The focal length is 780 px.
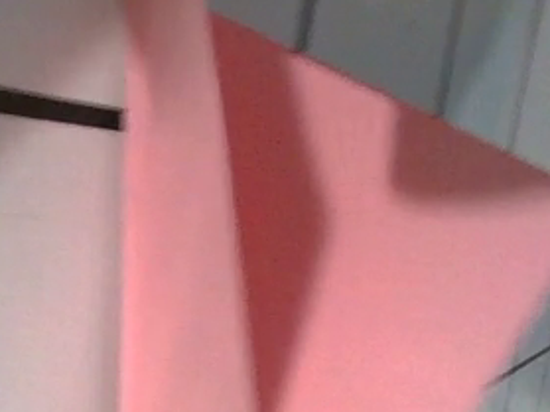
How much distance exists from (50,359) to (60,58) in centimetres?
5.0

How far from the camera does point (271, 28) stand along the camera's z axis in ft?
0.557

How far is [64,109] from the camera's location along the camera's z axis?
12.1cm

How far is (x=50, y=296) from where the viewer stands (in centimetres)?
12.6

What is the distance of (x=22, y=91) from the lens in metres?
0.114

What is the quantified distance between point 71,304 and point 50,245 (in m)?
0.013

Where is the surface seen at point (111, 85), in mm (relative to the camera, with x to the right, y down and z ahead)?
(-28, -20, 130)

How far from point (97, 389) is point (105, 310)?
0.050ft

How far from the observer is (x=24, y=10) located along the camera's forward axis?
11.1 cm

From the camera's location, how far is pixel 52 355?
12.9 cm

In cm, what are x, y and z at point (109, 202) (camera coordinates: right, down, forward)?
(-2.9, -0.1, 13.5)

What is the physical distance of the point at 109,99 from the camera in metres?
0.130

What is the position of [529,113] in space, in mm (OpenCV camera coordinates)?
(116, -43, 372)

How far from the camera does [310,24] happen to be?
0.603ft

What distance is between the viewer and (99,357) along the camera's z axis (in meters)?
0.140

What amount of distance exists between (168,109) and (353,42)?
0.094m
